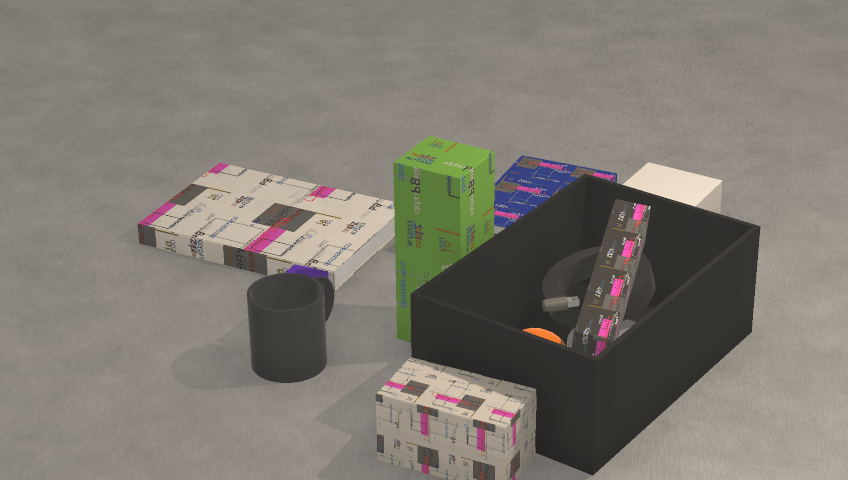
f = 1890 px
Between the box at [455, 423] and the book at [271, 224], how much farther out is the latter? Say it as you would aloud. Forty-one centimetres
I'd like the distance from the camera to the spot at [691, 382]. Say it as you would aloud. One hundred eighty centimetres
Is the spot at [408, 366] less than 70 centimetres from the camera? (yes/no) No
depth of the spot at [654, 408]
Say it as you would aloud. One hundred seventy-five centimetres
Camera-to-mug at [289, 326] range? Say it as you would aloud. One hundred seventy-nine centimetres
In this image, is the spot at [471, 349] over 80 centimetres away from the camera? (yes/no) Yes
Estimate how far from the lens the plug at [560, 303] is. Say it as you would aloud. One hundred eighty centimetres
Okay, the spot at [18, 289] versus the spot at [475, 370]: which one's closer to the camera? The spot at [475, 370]
